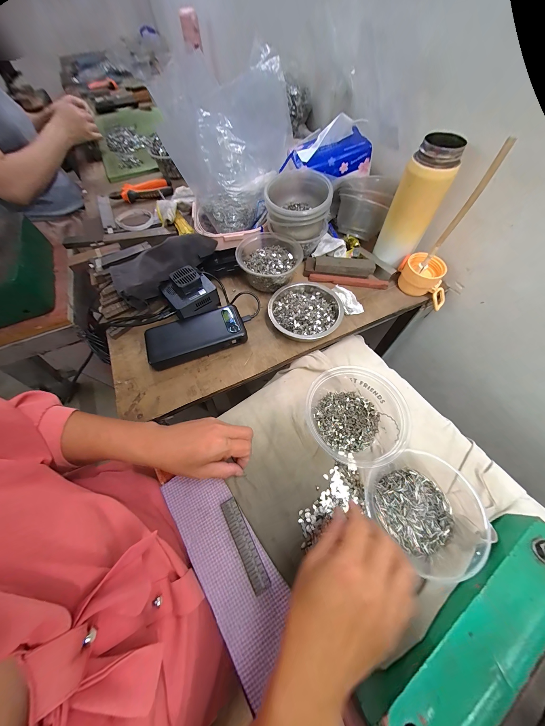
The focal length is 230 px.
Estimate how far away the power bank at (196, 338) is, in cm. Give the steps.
Opposite edges: (146, 352), (243, 321)
True size ≈ 16.8 cm
Apparent size = √((243 - 146)² + (352 - 321)²) = 102 px
Distance = focal length · true size / apparent size = 230 · 16.8 / 102 = 37.9 cm
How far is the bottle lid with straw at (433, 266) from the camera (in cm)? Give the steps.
Opposite edges: (510, 136), (433, 310)
True size ≈ 29.0 cm
Apparent size = √((510 - 433)² + (310 - 136)²) = 190 px
Distance = focal length · true size / apparent size = 230 · 29.0 / 190 = 35.1 cm
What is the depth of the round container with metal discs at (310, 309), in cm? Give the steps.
Opposite edges: (267, 312), (344, 312)
True size ≈ 13.4 cm
Apparent size = 344 - 267 = 77 px
Distance = focal length · true size / apparent size = 230 · 13.4 / 77 = 40.0 cm
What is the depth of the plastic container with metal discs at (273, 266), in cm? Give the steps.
Opposite edges: (235, 256), (303, 256)
True size ≈ 12.8 cm
Apparent size = 303 - 235 = 68 px
Distance = focal length · true size / apparent size = 230 · 12.8 / 68 = 43.3 cm
